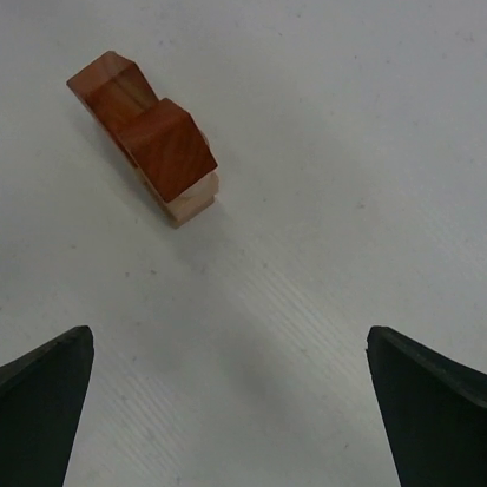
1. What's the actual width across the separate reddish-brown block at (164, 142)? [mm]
29mm
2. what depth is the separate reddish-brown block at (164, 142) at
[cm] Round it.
19cm
